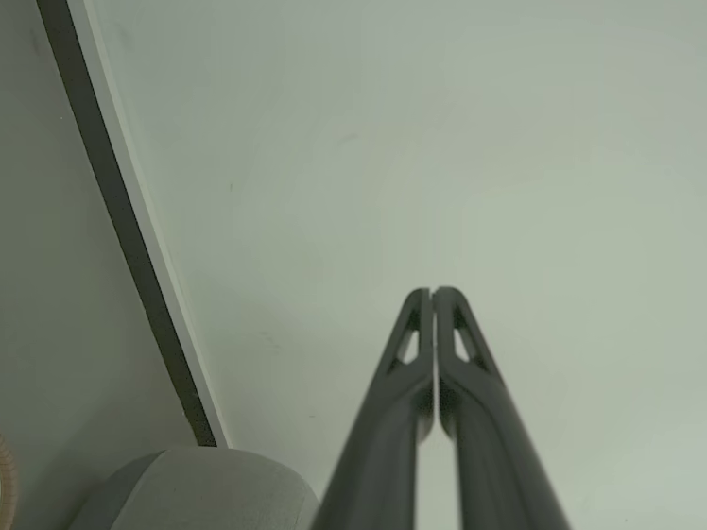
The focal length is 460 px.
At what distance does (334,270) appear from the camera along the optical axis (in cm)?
73.2

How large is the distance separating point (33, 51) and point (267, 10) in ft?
0.968

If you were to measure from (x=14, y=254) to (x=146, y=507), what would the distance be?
0.356 m

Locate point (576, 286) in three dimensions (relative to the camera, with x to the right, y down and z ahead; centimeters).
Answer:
(34.5, 3.4, 67.3)

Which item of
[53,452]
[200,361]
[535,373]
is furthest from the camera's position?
[200,361]

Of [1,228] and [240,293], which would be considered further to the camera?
[240,293]

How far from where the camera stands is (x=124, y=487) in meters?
0.675

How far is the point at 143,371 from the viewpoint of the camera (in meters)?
0.839

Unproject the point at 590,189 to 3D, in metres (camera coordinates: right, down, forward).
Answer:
(0.326, -0.105, 0.594)

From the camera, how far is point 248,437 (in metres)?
0.981

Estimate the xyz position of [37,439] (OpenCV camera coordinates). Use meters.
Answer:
(-0.398, 0.222, 0.629)

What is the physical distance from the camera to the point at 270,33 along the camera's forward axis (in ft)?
1.871

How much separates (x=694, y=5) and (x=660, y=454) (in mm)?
804

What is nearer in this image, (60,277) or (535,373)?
(60,277)

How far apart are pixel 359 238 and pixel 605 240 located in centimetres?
36.3

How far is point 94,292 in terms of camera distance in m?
0.722

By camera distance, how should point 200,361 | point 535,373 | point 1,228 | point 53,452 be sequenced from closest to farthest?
point 1,228, point 53,452, point 535,373, point 200,361

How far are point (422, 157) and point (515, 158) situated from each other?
12.6 centimetres

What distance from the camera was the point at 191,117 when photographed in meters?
0.645

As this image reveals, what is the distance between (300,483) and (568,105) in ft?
2.113

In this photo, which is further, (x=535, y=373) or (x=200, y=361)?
(x=200, y=361)

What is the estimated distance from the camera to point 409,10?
20.78 inches

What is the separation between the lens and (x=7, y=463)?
41.3 cm
